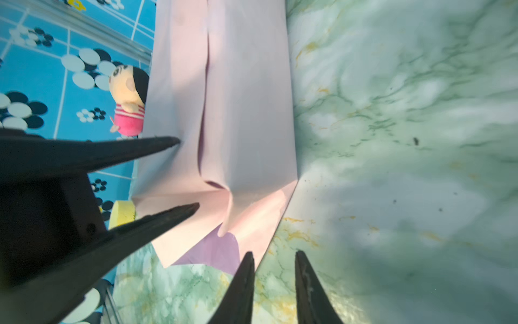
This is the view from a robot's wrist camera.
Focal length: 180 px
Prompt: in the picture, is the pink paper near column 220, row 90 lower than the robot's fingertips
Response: no

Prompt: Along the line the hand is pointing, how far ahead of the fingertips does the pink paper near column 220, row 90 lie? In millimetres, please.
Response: ~37 mm

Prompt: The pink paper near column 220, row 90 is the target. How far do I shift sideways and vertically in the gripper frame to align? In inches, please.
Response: left 1.0 in, then up 3.0 in

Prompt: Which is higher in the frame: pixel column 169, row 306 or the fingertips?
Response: the fingertips

